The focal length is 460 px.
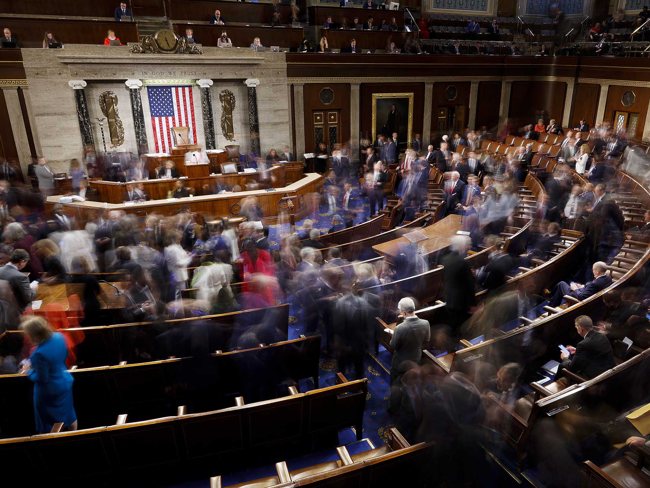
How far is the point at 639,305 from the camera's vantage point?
4.54 metres

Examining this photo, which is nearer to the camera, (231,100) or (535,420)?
(535,420)

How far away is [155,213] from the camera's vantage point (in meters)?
9.67

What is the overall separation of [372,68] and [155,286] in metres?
11.7

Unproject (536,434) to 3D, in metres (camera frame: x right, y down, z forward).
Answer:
(1.68, 1.51, 3.61)

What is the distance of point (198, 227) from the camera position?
24.8 feet

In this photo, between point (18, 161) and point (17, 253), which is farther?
point (18, 161)

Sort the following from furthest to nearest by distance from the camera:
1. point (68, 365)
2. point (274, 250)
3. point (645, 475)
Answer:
1. point (274, 250)
2. point (68, 365)
3. point (645, 475)

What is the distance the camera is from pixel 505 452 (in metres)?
4.01

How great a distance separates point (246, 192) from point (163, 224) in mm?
3782

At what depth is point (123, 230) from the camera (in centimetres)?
652

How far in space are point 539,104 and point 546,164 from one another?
285 inches

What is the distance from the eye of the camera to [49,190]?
10.4 metres

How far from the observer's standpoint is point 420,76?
51.2 feet

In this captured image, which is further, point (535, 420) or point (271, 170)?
point (271, 170)

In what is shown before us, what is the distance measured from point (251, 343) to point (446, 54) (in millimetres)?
14199

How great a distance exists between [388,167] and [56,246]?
8707 mm

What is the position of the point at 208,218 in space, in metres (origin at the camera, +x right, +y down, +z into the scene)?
(-2.26, -0.50, 9.05)

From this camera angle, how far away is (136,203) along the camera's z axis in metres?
9.77

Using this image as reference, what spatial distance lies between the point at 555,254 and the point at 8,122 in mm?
12945

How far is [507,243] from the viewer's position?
6964 mm

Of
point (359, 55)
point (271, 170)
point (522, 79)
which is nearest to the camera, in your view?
point (271, 170)

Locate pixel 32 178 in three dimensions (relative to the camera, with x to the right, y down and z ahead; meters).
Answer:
(-7.28, -1.64, 11.80)
